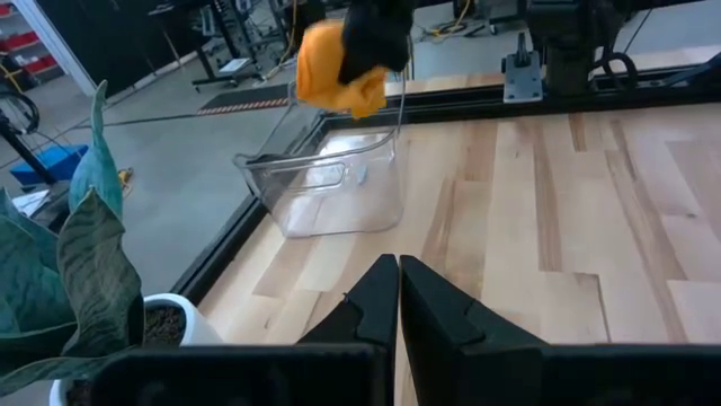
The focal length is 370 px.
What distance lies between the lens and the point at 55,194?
260.0 cm

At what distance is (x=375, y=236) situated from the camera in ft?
1.28

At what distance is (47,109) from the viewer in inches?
183.57

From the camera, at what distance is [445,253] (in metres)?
0.35

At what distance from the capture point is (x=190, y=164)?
280.5cm

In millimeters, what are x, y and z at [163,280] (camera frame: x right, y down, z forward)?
(-998, 368, 1809)

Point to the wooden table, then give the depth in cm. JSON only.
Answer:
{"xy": [586, 214], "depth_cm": 34.1}

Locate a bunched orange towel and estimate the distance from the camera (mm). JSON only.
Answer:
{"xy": [327, 68], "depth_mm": 403}

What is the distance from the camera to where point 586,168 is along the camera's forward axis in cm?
39.1

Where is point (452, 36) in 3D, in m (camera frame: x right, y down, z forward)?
(0.886, -1.694, 3.624)

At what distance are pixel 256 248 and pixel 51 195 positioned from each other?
302.7cm

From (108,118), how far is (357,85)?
16.651 ft

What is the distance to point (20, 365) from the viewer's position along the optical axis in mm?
174

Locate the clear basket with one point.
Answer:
(337, 179)

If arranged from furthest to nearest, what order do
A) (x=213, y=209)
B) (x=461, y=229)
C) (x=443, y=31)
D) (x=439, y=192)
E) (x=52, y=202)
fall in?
1. (x=443, y=31)
2. (x=52, y=202)
3. (x=213, y=209)
4. (x=439, y=192)
5. (x=461, y=229)

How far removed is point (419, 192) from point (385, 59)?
164mm

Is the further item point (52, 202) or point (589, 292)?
point (52, 202)

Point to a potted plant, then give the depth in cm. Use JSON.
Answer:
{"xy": [78, 281], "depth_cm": 15.9}

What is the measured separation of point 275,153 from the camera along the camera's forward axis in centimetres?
55.1

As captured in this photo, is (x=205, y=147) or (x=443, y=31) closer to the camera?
(x=205, y=147)

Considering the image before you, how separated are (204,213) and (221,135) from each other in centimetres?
114.7
